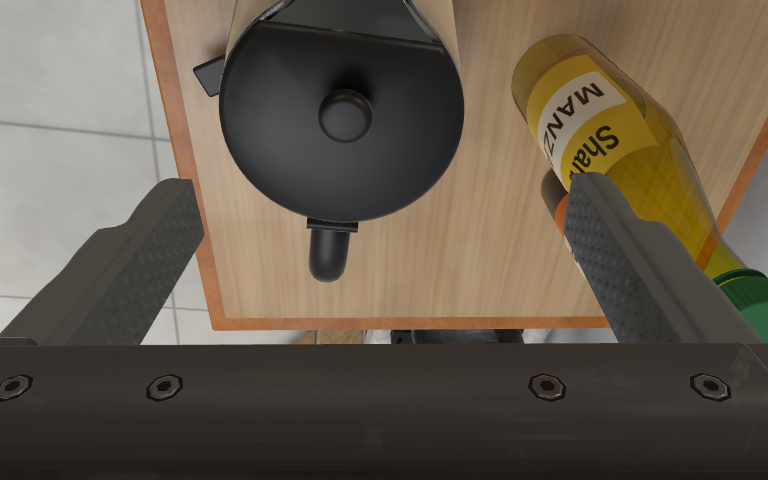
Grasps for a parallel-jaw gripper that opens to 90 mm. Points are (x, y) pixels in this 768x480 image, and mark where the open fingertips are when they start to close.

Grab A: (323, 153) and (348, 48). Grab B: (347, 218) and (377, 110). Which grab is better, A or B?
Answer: A

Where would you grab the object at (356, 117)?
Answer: [[293, 105], [395, 107]]

